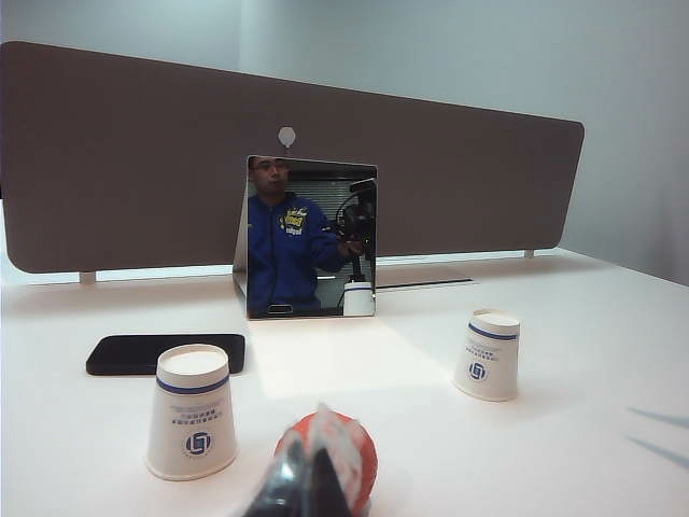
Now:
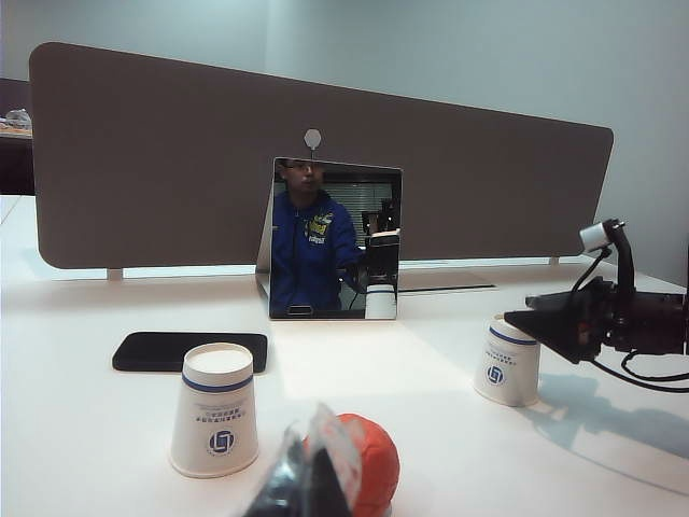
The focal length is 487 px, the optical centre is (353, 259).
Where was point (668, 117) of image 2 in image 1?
[637, 112]
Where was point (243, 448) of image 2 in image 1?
[221, 449]
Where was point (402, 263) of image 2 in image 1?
[379, 259]
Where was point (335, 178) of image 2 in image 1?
[310, 176]
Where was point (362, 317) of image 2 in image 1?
[340, 314]
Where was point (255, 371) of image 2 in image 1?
[231, 371]
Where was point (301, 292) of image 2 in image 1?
[279, 291]
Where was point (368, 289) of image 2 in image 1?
[346, 286]
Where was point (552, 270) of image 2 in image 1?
[527, 263]
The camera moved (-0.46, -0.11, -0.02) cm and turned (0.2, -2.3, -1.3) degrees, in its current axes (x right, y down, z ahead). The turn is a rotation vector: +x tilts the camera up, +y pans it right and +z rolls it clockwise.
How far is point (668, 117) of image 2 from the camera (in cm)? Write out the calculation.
In image 1: (637, 112)
Lens distortion: small
Without the rotation = (637, 112) rotated by (-0.2, 2.3, 1.3) degrees = (667, 117)
Parallax in x = 667 − 668 = -1 px, too small to triangulate
Depth ≈ 129.3 cm
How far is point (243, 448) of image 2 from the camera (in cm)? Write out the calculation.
In image 1: (221, 449)
Lens distortion: small
Without the rotation = (221, 449) rotated by (-0.2, 2.3, 1.3) degrees = (237, 446)
Parallax in x = 237 − 243 = -6 px, too small to triangulate
Depth ≈ 39.4 cm
